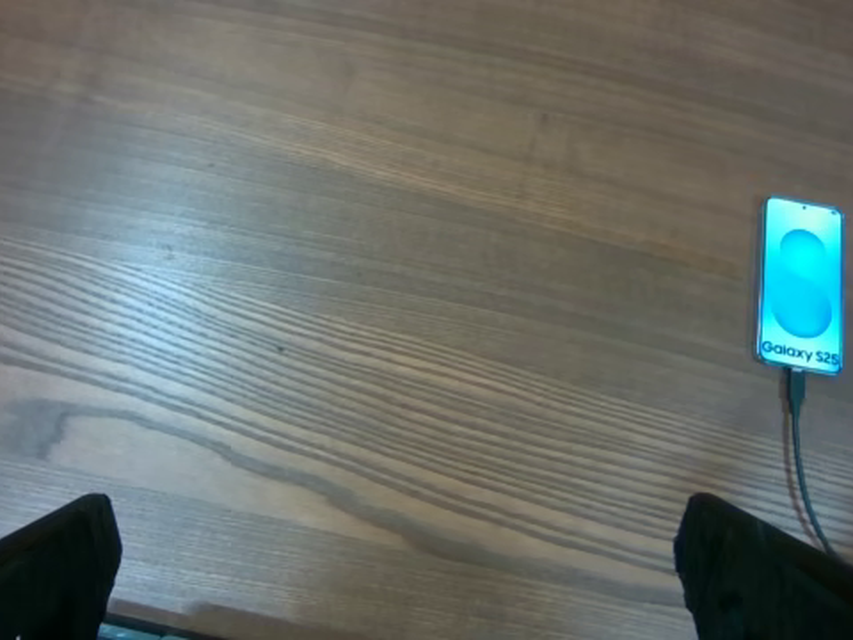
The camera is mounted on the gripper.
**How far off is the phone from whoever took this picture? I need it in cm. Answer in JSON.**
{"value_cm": 48.6}

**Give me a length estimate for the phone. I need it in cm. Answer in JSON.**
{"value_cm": 14.5}

